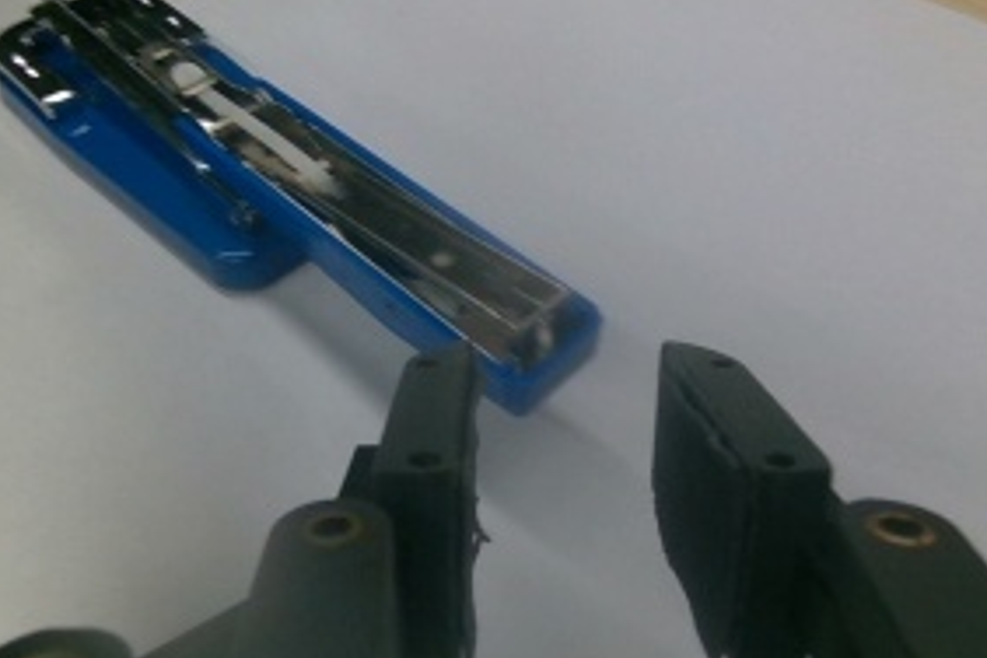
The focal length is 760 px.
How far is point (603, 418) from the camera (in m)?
0.170
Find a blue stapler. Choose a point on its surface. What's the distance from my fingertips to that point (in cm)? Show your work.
Where the fingertips would meet: pixel (559, 400), depth ≈ 11.2 cm
Blue stapler: pixel (239, 176), depth ≈ 17.6 cm
Forward = object depth - fingertip depth = 17.6 - 11.2 = 6.4 cm
Right of the fingertips ≈ -6.9 cm
Down from the fingertips ≈ -4.8 cm
Straight-line distance = √(forward² + right² + down²) = √(6.4² + (-6.9)² + (-4.8)²) = 10.6 cm
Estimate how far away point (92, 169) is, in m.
0.205
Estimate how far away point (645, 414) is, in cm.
17.0
